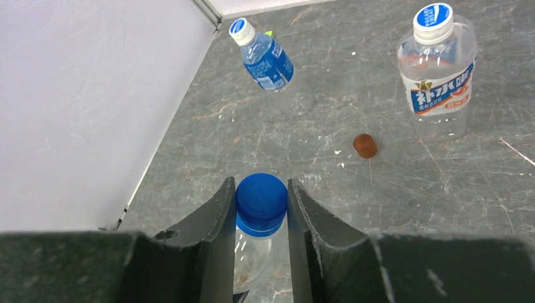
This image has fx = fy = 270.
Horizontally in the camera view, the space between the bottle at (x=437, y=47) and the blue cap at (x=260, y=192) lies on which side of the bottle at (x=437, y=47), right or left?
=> left
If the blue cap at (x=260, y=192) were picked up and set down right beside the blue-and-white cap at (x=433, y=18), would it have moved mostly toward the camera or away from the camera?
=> away from the camera
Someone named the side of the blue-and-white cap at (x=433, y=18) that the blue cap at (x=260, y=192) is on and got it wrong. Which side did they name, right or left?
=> right
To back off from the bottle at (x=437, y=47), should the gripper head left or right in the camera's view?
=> left
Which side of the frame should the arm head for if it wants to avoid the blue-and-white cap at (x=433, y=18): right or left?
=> left
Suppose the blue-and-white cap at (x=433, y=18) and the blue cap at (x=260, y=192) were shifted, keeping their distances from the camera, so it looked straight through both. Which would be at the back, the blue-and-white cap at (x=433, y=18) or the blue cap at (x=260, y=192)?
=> the blue-and-white cap
